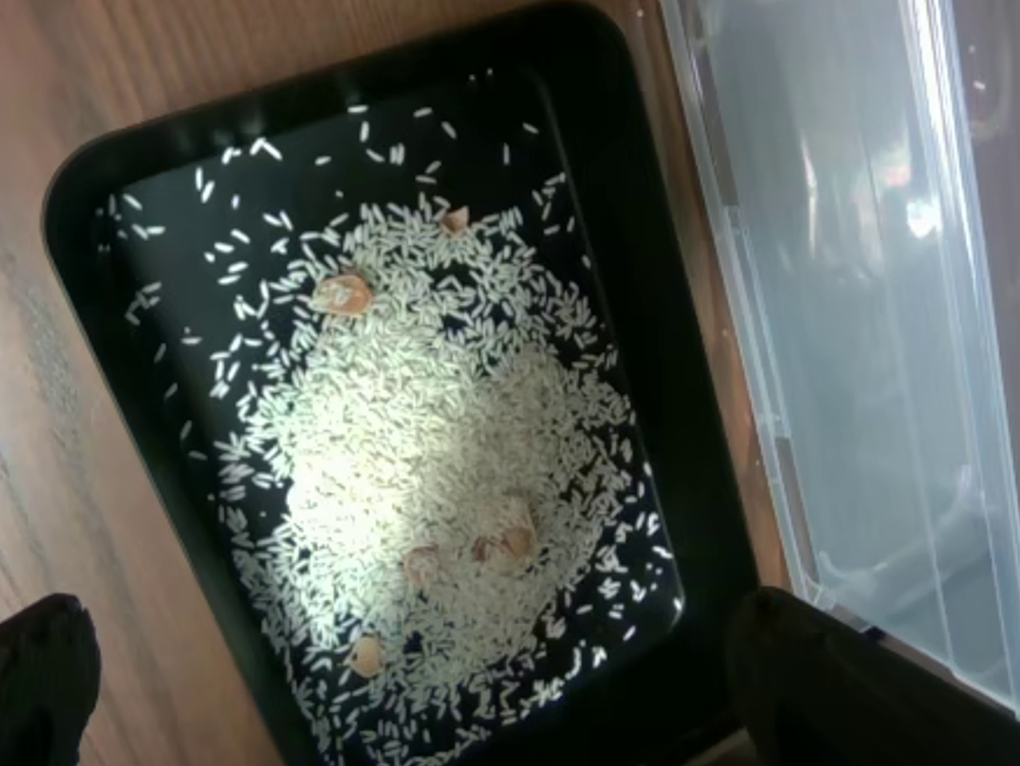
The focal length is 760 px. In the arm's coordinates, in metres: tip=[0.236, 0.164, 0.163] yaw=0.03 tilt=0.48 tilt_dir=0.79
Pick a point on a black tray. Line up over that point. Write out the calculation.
Black tray: pixel (631, 720)
Going straight down, the gripper lands at: (227, 398)
Error right in the picture ≈ 0.164 m
Error up in the picture ≈ -0.146 m
Picture right, in the arm's axes = (cos(yaw), sin(yaw)) = (cos(0.03), sin(0.03)) = (1.000, 0.030)
Picture up, in the arm's axes = (-sin(yaw), cos(yaw)) = (-0.030, 1.000)
Move = error right · picture right + error up · picture up = 0.164 · (1.000, 0.030) + (-0.146) · (-0.030, 1.000) = (0.168, -0.141) m
Target = tip + move = (0.236, 0.164) + (0.168, -0.141) = (0.404, 0.023) m
Distance to move = √(0.168² + (-0.141)²) = 0.219 m
Already lined up (within 0.02 m)? 0.219 ≥ 0.02, so no
